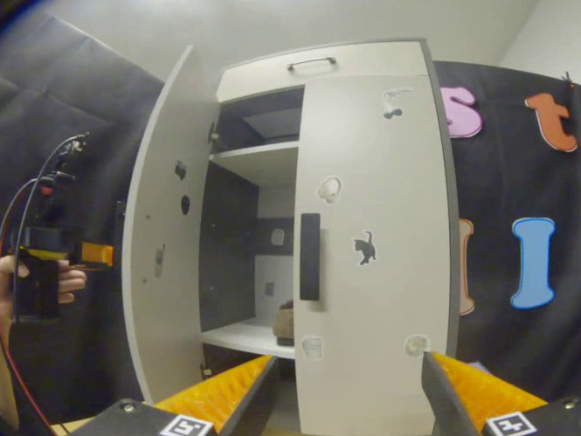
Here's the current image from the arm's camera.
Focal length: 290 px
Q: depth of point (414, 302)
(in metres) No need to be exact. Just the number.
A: 0.39
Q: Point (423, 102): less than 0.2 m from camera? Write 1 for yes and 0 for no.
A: 0
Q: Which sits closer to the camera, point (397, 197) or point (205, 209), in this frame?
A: point (397, 197)
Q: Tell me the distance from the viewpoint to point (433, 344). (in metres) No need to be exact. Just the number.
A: 0.36
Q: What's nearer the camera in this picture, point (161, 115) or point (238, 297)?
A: point (161, 115)
